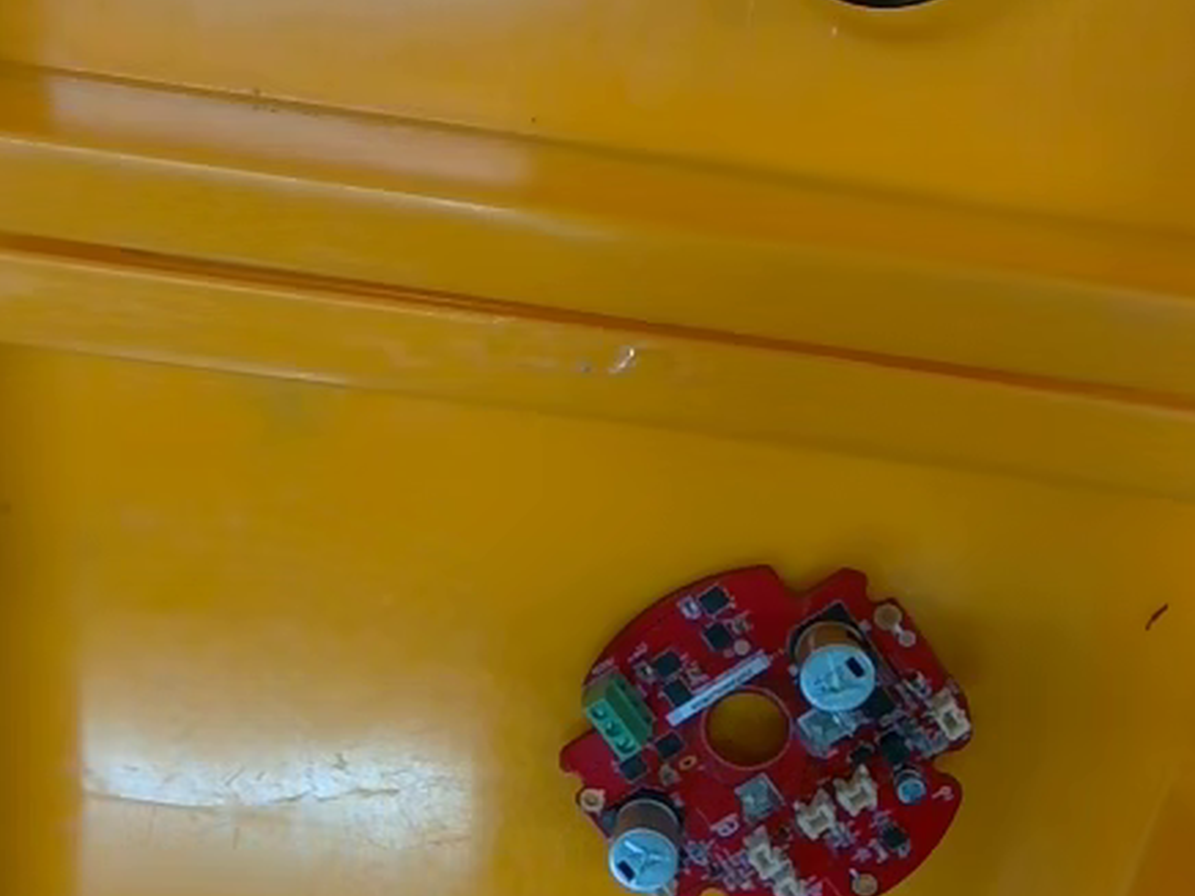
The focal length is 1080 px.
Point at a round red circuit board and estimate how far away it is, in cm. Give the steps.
Location: (713, 722)
Edge pixels: (660, 600), (879, 891)
Size in the image = √((879 - 660)² + (891 - 600)²) = 364 px
Actual size ≈ 9.1 cm
Depth = focal length · actual size / size in the image = 1080 · 9.1 / 364 = 27.0 cm
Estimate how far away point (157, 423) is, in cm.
23.8
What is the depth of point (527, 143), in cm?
21.6
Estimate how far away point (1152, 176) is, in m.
0.216
